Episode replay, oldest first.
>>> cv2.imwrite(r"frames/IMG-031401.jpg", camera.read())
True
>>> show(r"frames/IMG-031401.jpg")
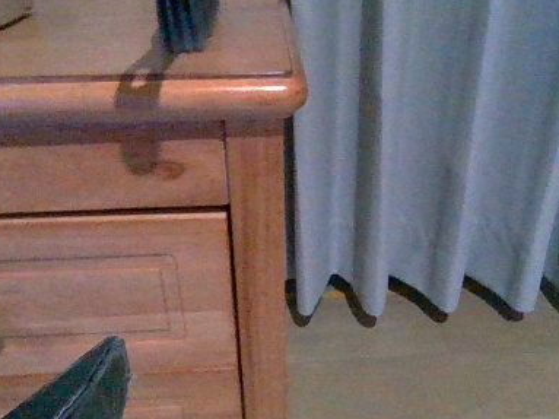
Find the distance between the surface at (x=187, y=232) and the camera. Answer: 42.7 cm
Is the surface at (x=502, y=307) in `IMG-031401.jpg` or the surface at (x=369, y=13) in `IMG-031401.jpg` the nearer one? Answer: The surface at (x=369, y=13) in `IMG-031401.jpg`
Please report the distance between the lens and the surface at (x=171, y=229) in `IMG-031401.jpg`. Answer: 42.7 cm
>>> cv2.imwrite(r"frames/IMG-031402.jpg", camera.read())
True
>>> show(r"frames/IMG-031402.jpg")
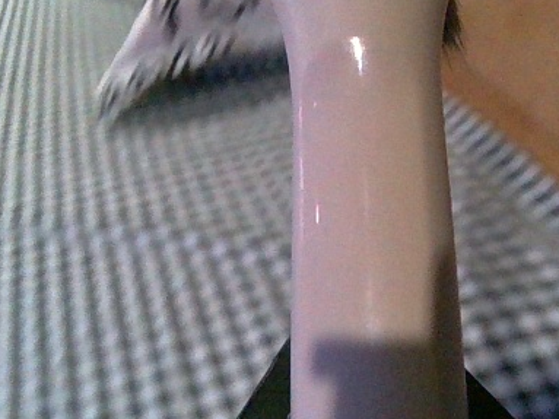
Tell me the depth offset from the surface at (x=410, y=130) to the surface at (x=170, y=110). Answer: 68.1 cm
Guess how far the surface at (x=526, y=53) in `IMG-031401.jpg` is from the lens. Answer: 74.1 cm
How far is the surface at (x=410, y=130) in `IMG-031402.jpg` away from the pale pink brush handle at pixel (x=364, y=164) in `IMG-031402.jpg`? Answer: 0.9 cm
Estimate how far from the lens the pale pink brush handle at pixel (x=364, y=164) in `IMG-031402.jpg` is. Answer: 8.3 cm
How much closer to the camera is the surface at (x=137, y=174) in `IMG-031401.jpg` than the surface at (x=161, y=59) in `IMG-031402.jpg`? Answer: 33.3 cm
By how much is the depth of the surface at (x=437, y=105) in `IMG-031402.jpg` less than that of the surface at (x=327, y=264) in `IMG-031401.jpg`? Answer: 80.2 cm
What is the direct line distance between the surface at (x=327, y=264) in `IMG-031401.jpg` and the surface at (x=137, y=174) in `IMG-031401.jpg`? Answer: 52.4 cm
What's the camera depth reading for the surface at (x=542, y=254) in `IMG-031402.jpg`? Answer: 49.1 cm
